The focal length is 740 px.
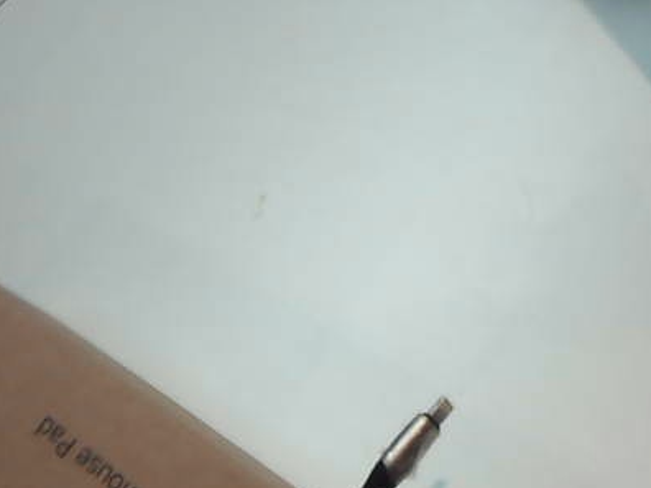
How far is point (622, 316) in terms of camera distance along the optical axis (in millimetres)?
272

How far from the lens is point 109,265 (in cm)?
37.0

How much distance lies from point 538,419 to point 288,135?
0.19 meters

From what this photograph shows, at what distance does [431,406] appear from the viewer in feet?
0.91

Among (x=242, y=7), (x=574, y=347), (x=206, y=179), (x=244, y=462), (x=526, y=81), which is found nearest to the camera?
(x=244, y=462)

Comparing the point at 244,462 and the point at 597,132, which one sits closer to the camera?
the point at 244,462

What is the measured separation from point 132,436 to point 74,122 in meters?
0.24

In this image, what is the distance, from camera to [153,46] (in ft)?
1.46

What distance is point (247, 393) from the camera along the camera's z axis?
0.31m

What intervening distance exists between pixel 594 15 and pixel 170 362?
9.96 inches

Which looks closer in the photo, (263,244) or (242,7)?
(263,244)

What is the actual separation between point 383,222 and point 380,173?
27 mm

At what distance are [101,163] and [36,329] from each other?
6.10 inches

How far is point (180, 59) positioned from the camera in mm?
431

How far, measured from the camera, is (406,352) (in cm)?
29.4

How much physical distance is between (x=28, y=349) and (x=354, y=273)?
0.13m

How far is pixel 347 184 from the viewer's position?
348 millimetres

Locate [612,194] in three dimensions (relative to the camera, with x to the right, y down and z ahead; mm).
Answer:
(118, -21, 300)

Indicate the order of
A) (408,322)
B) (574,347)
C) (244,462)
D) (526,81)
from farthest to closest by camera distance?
1. (526,81)
2. (408,322)
3. (574,347)
4. (244,462)

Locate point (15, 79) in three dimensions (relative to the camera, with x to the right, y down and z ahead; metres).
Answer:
(-0.180, -0.096, 0.467)

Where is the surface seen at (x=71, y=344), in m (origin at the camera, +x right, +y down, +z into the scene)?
(-0.086, 0.035, 0.264)

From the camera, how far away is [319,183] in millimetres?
354
